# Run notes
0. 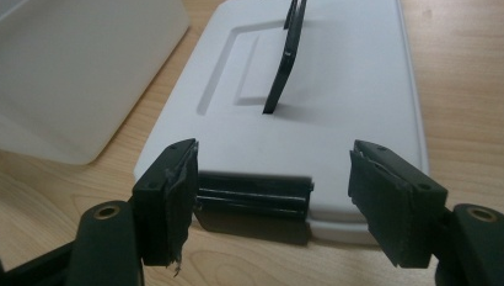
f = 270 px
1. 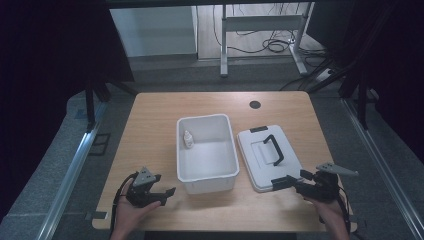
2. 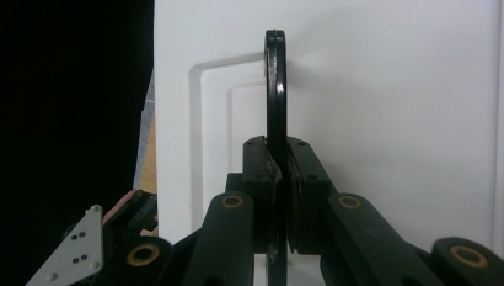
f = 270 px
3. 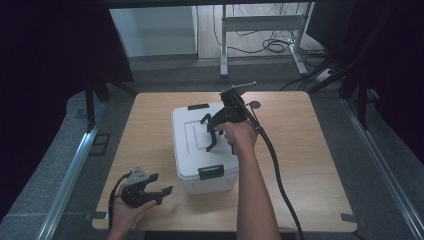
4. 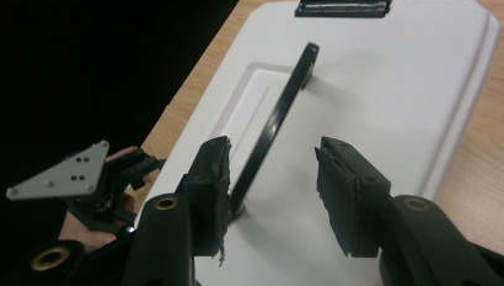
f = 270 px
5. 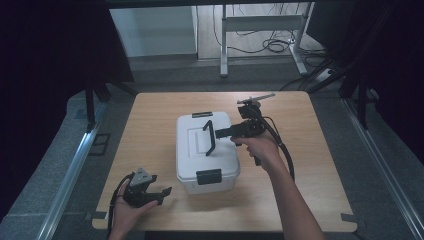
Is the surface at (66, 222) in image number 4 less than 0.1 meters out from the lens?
No.

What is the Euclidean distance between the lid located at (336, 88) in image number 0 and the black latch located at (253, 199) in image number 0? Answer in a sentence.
It comes to 0.089 meters.

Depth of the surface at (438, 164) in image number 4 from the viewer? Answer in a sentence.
The depth is 0.135 meters.

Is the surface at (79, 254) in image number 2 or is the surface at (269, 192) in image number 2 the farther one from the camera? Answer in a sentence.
That would be the surface at (79, 254) in image number 2.

